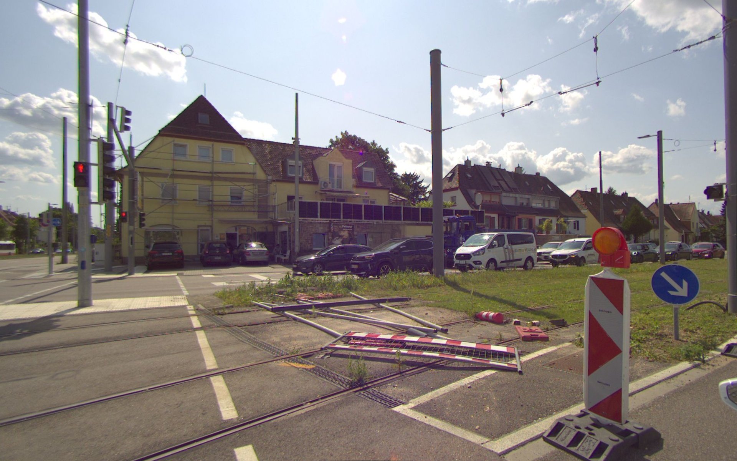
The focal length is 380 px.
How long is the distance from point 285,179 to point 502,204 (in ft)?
89.4

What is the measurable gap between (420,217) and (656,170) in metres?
16.5

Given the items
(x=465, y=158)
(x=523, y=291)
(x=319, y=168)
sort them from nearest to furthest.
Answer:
(x=523, y=291)
(x=319, y=168)
(x=465, y=158)

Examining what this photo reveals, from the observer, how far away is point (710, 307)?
25.7ft

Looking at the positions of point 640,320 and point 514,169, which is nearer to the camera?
point 640,320

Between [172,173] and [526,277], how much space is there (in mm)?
24580

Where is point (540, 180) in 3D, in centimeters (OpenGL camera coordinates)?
(2516, 753, -5617)

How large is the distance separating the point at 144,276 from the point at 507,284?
50.4ft

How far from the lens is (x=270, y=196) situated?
1204 inches

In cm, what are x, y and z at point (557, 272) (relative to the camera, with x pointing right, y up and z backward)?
(827, -169, -1674)

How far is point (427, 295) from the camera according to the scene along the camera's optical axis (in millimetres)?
10369

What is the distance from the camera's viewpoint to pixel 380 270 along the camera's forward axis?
13722 millimetres

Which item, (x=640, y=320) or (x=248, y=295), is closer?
(x=640, y=320)

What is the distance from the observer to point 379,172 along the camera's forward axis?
3642 cm

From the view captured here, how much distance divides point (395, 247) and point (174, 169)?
19887 millimetres

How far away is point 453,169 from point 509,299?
127ft

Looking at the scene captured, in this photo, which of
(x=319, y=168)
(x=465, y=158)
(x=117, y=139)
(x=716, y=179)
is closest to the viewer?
(x=716, y=179)

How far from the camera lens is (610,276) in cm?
287

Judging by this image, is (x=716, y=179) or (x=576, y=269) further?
(x=576, y=269)

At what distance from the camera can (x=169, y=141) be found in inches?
1069

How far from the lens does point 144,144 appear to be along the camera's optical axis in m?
26.4

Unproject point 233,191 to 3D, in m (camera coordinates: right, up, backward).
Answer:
(-10.70, 3.10, -29.36)

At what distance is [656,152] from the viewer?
25.5 metres
